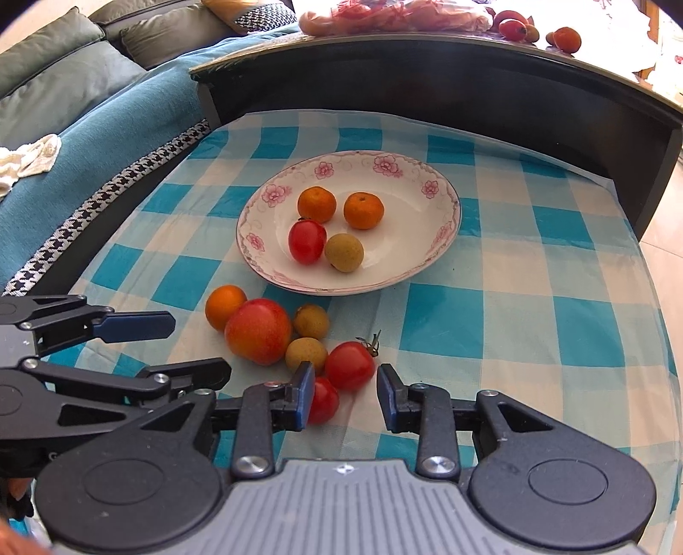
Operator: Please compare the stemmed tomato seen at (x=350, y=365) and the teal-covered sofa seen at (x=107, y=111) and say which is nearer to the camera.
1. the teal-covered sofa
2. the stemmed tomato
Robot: 2
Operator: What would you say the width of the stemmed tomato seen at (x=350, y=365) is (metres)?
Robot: 0.028 metres.
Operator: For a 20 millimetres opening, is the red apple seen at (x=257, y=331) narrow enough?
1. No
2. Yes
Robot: 1
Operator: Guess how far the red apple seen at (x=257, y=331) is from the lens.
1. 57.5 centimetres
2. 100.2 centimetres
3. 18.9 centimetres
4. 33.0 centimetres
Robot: 3
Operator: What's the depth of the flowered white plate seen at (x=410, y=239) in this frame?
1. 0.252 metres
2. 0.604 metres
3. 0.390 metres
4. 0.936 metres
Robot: 1
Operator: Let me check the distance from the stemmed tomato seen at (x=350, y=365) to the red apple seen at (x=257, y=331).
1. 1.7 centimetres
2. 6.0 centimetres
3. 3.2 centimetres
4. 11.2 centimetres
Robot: 2
